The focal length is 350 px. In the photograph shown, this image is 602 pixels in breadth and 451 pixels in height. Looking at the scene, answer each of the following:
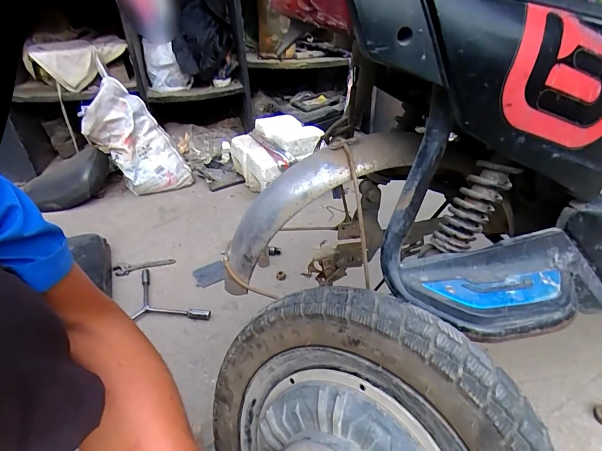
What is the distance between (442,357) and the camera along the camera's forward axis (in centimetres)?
27.0

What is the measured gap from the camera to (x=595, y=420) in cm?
54.5

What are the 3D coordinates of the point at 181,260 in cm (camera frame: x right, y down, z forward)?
(-30.1, 8.8, 88.8)

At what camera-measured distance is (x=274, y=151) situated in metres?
1.087

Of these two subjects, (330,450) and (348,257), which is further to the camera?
(348,257)

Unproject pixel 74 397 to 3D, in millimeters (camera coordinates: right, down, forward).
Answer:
(-151, 115, 237)

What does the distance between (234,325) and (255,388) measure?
0.339 metres

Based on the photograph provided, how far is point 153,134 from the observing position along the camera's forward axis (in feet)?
3.690

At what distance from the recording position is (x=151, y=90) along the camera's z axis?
49.26 inches

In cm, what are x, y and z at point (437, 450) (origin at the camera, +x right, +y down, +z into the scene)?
(11.0, 18.2, 28.6)

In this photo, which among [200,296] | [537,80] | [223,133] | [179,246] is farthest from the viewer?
[223,133]

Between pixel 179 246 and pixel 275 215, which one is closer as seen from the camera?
pixel 275 215

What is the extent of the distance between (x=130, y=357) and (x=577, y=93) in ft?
1.422

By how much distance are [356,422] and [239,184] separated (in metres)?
0.986

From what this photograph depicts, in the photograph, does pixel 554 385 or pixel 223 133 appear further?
pixel 223 133

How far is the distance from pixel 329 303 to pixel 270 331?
0.255 feet

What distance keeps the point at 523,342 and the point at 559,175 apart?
1.561 feet

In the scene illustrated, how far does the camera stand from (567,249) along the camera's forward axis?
391 mm

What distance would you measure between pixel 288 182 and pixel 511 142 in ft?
0.718

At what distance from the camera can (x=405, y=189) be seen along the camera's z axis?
32.2 centimetres

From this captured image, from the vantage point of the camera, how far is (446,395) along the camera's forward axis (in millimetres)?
267

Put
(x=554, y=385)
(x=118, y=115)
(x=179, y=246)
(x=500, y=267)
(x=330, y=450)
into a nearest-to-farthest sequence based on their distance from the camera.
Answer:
(x=330, y=450) → (x=500, y=267) → (x=554, y=385) → (x=179, y=246) → (x=118, y=115)

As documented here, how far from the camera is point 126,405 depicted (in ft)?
0.996
